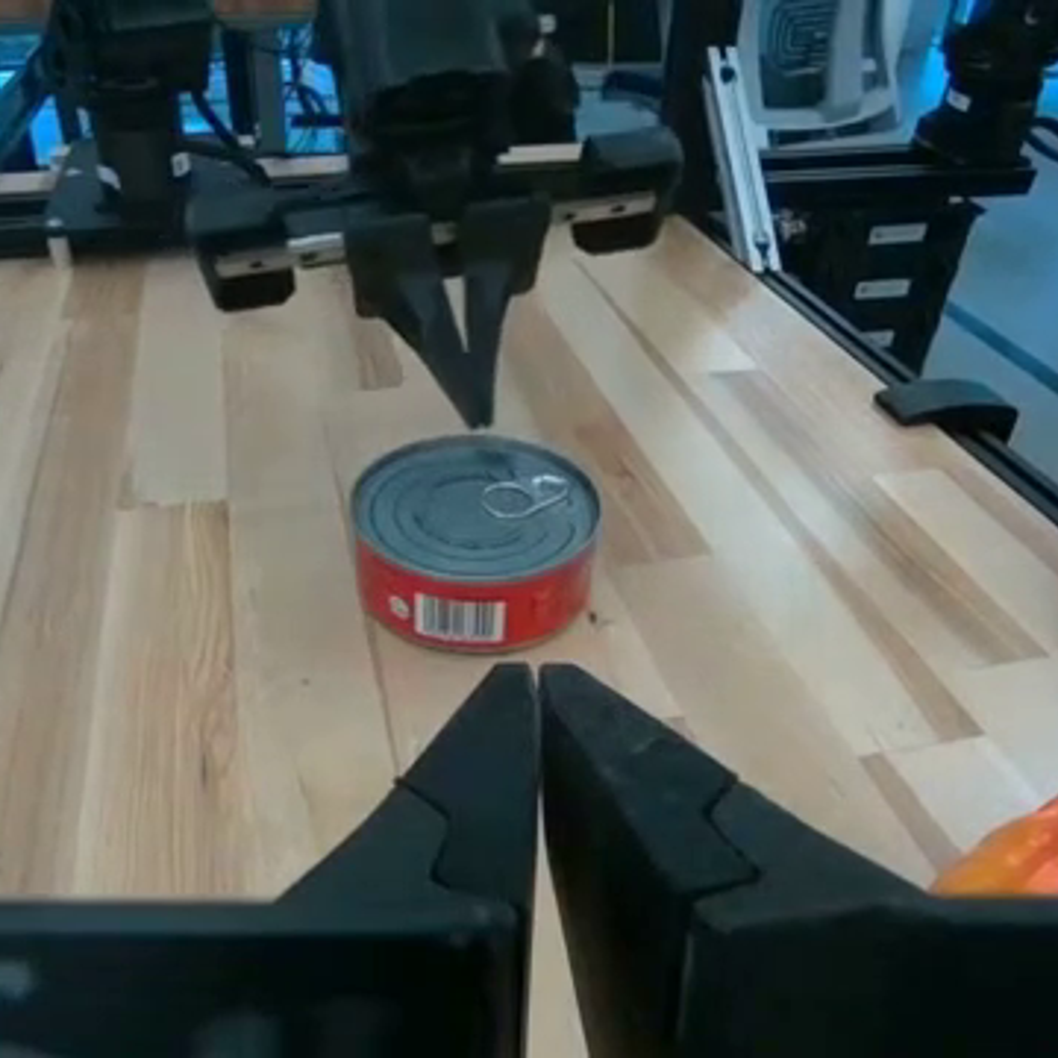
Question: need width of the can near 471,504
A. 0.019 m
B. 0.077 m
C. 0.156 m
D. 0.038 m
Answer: B. 0.077 m

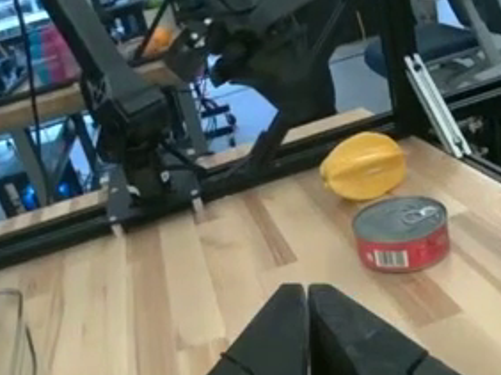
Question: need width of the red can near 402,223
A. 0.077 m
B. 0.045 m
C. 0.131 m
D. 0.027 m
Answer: A. 0.077 m

